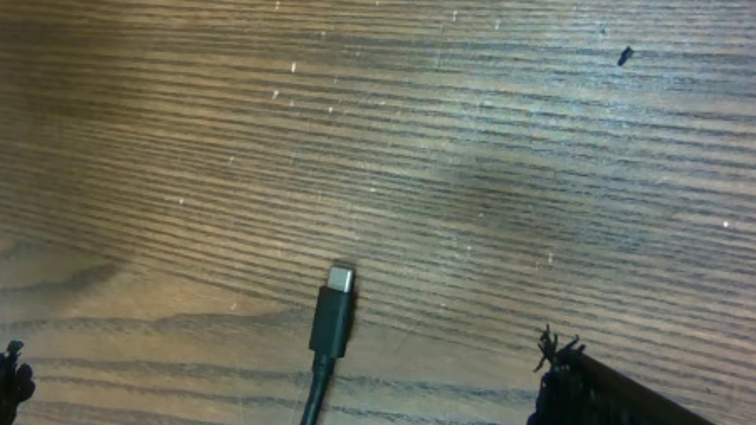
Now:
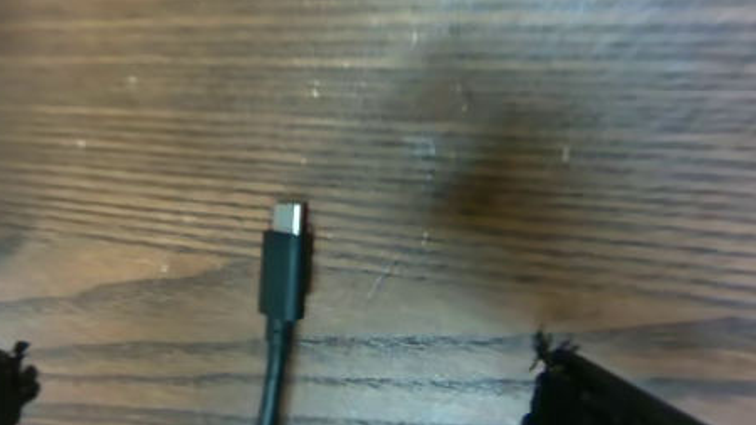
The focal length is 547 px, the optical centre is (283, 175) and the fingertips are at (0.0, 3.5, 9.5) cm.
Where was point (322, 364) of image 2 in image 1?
[351, 397]
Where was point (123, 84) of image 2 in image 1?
[224, 161]
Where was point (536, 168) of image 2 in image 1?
[529, 266]
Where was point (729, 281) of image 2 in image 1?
[661, 365]
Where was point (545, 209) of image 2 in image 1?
[533, 296]
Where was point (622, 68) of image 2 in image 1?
[594, 202]
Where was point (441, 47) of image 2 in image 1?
[468, 170]
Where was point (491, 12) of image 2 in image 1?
[506, 151]
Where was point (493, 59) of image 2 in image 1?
[504, 184]
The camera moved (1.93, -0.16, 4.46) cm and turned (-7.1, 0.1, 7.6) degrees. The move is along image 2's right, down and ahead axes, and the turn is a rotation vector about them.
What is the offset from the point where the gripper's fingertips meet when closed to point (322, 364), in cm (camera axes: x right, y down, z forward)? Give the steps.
Same point in image 1: (351, 397)
Lens distortion: small
With the camera's turn undone = (351, 397) rotated by (7.1, -0.1, -7.6) degrees = (371, 311)
Disparity in y = 311 − 364 = -53 px
Pixels from centre = 311 − 175 = 136 px
Depth = (focal length × move down − pixels from centre × move ahead) ÷ disparity = (547 × (-0.16) − 136 × 4.46) ÷ (-53) = (-87.52 − 606.56) ÷ (-53) = -694.08 ÷ (-53) = 13.1 cm
Right of the camera = (x − centre x) × depth ÷ focal length = (322 − 283) × 13.1 ÷ 547 = 0.9 cm
Down from the camera = (y − centre y) × depth ÷ focal length = (364 − 175) × 13.1 ÷ 547 = 4.5 cm
Offset = (right, down, depth) − fingertips = (0.9, 4.5, 13.1) − (0.0, 3.5, 9.5) = (0.9, 1.0, 3.6) cm
Is that point where the fingertips would close? no
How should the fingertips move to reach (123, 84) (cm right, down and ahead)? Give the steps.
Same point in image 1: (224, 161)
Lens distortion: small
With the camera's turn undone = (224, 161) rotated by (7.1, -0.1, -7.6) degrees = (217, 101)
Disparity in x = 217 − 123 = 94 px
Pixels from centre = 217 − 283 = -66 px
Depth = (focal length × move right − pixels from centre × move ahead) ÷ disparity = (547 × 1.93 − (-66) × 4.46) ÷ 94 = (1055.71 − (-294.36)) ÷ 94 = 1350.07 ÷ 94 = 14.4 cm
Right of the camera = (x − centre x) × depth ÷ focal length = (123 − 283) × 14.4 ÷ 547 = -4.2 cm
Down from the camera = (y − centre y) × depth ÷ focal length = (84 − 175) × 14.4 ÷ 547 = -2.4 cm
Offset = (right, down, depth) − fingertips = (-4.2, -2.4, 14.4) − (0.0, 3.5, 9.5) = (-4.2, -5.9, 4.9) cm
Is that point where the fingertips would close? no
